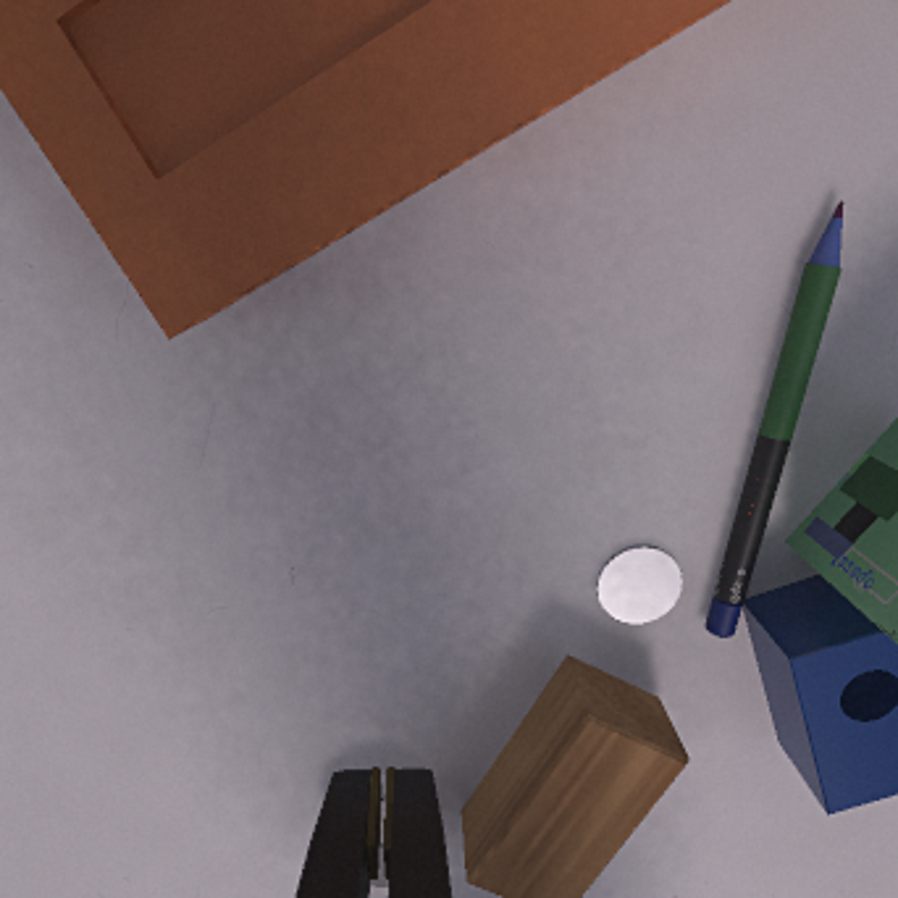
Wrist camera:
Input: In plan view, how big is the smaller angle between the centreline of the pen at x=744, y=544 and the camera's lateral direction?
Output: approx. 83 deg
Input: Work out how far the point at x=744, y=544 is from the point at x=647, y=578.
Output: approx. 1.1 inches
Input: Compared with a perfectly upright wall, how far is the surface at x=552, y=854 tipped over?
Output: approx. 90 deg
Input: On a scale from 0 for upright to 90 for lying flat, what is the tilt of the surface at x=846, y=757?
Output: approx. 90 deg
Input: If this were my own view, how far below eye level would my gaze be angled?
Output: approx. 73 deg
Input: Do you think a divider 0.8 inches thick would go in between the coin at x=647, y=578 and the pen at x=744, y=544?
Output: no
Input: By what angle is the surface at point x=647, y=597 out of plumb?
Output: approx. 90 deg
